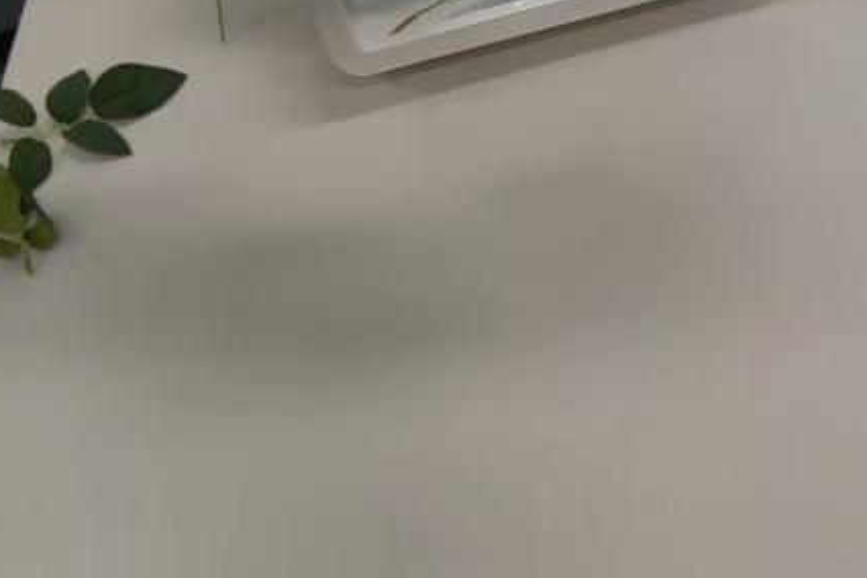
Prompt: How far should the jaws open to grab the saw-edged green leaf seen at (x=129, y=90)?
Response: 6.4cm or so.

